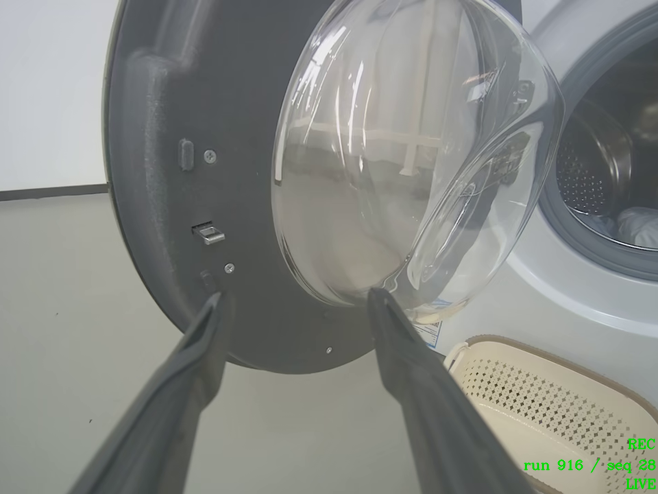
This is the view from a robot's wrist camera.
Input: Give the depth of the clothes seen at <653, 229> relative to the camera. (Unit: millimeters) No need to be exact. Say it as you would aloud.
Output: Five hundred seventeen millimetres
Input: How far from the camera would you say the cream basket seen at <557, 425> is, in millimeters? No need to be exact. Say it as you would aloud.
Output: Five hundred fifty-one millimetres
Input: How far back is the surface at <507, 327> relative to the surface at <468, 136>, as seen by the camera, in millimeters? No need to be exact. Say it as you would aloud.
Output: Three hundred twenty-five millimetres
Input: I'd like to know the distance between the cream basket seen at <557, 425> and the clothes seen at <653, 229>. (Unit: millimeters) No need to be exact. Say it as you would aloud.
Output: Three hundred forty-one millimetres
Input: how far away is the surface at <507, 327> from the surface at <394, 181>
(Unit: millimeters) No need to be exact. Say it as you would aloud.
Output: Four hundred sixty millimetres
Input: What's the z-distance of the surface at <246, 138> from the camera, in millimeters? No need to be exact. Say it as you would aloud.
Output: One hundred eighty-six millimetres
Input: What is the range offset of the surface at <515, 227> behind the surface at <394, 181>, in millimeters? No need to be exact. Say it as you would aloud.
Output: One hundred eleven millimetres
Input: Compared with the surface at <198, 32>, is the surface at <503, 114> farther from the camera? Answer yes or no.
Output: Yes
